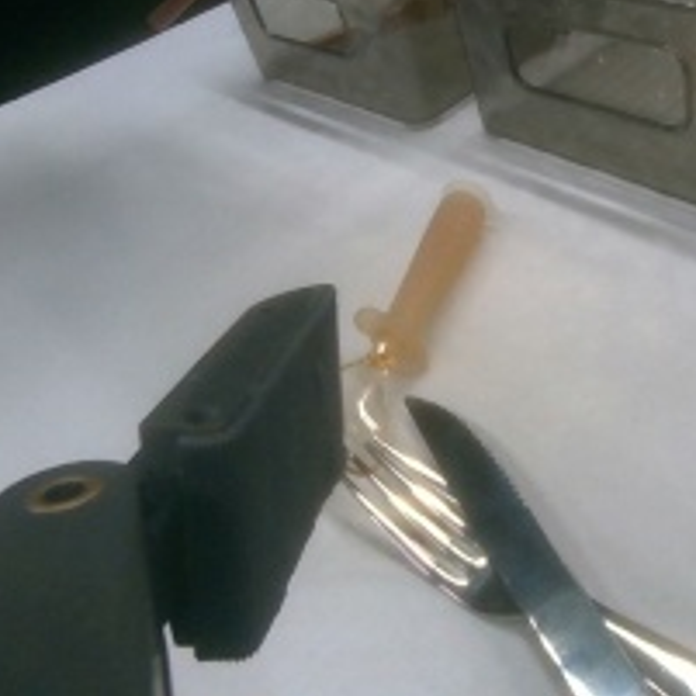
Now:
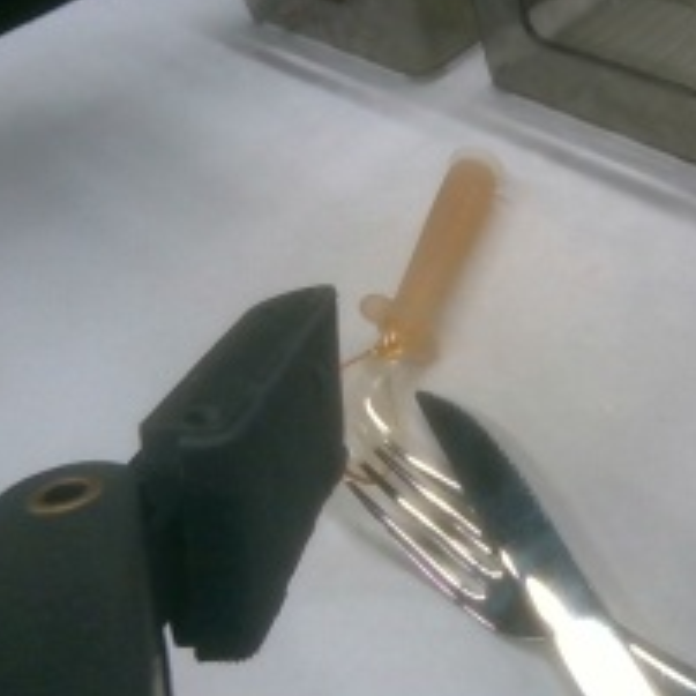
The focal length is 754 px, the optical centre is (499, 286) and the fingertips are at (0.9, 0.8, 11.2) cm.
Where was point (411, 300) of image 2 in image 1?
[402, 314]
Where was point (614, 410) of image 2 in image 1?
[593, 414]
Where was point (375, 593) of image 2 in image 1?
[360, 580]
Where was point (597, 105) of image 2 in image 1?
[580, 146]
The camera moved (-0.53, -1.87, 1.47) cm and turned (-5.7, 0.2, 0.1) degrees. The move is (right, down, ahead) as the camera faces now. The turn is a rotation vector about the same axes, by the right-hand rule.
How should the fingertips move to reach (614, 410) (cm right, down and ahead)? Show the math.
Match in image 1: (593, 414)
Lens distortion: small
Without the rotation = (593, 414) rotated by (5.7, -0.2, -0.1) degrees = (589, 338)
Shift in y = 338 − 410 = -72 px
Pixels from centre = 338 − 286 = 52 px
Depth = (focal length × move down − pixels from centre × move ahead) / shift = (754 × (-1.87) − 52 × 1.47) / (-72) = (-1409.98 − 76.44) / (-72) = -1486.42 / (-72) = 20.6 cm
Right of the camera = (x − centre x) × depth / focal length = (614 − 499) × 20.6 / 754 = 3.1 cm
Down from the camera = (y − centre y) × depth / focal length = (410 − 286) × 20.6 / 754 = 3.4 cm
Offset = (right, down, depth) − fingertips = (3.1, 3.4, 20.6) − (0.9, 0.8, 11.2) = (2.2, 2.6, 9.4) cm
Between the fingers? no
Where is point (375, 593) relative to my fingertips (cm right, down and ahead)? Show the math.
Match in image 1: (360, 580)
Lens distortion: small
Without the rotation = (360, 580) rotated by (5.7, -0.2, -0.1) degrees = (362, 497)
Shift in y = 497 − 593 = -96 px
Pixels from centre = 497 − 286 = 211 px
Depth = (focal length × move down − pixels from centre × move ahead) / shift = (754 × (-1.87) − 211 × 1.47) / (-96) = (-1409.98 − 310.17) / (-96) = -1720.15 / (-96) = 17.9 cm
Right of the camera = (x − centre x) × depth / focal length = (375 − 499) × 17.9 / 754 = -2.9 cm
Down from the camera = (y − centre y) × depth / focal length = (593 − 286) × 17.9 / 754 = 7.3 cm
Offset = (right, down, depth) − fingertips = (-2.9, 7.3, 17.9) − (0.9, 0.8, 11.2) = (-3.8, 6.5, 6.7) cm
Between the fingers? no
